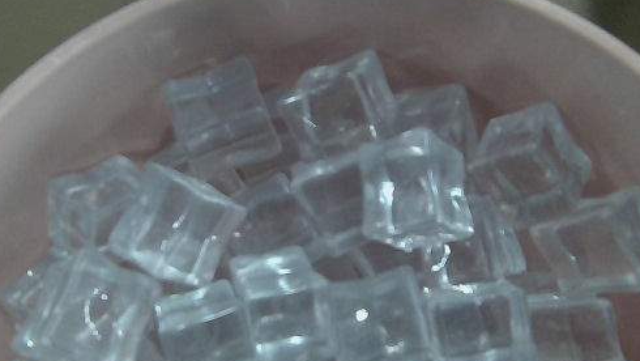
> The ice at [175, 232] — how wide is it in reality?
2.5 centimeters
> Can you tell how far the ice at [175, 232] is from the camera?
14.9 centimeters
